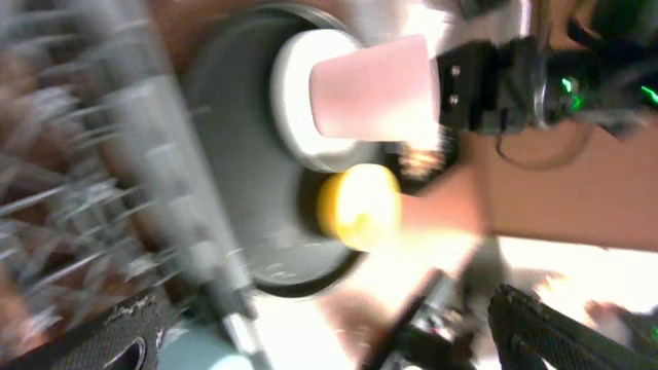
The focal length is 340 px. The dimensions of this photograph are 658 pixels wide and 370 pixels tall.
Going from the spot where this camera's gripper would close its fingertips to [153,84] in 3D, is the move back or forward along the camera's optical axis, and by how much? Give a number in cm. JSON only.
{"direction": "forward", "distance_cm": 14.0}

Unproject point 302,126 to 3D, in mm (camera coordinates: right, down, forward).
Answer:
(-31, -69, 391)

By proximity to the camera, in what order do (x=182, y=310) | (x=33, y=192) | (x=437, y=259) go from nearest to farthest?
1. (x=33, y=192)
2. (x=182, y=310)
3. (x=437, y=259)

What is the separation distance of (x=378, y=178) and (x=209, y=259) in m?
0.260

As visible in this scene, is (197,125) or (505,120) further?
(197,125)

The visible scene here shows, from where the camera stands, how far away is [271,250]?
0.375 meters

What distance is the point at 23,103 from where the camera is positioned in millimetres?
221

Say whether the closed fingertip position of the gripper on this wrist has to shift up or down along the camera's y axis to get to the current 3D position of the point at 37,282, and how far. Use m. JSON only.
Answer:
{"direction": "down", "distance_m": 0.033}

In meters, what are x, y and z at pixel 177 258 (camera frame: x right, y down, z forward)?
(-0.135, 0.065, 0.295)

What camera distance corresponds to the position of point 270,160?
1.204 ft

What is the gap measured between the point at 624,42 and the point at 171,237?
370 mm

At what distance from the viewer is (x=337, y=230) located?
419 mm

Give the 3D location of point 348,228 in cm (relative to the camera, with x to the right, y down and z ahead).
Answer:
(2.4, 5.5, 43.3)

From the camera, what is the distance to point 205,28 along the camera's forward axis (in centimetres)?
31.1

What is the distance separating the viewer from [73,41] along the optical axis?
0.748 ft

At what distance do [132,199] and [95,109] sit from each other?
7.3 cm

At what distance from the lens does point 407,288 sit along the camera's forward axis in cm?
57.9

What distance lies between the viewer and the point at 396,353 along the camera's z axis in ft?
1.788

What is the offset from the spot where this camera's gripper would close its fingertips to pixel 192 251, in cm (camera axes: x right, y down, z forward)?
(-11.4, 2.1, 18.4)

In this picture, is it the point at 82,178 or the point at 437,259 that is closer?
the point at 82,178

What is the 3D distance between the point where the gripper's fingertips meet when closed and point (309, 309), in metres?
0.355

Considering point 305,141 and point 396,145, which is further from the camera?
point 396,145

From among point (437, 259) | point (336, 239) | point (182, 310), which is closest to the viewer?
point (182, 310)

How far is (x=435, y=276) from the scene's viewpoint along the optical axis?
0.635 meters

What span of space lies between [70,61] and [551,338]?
0.303 m

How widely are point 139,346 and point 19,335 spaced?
221 millimetres
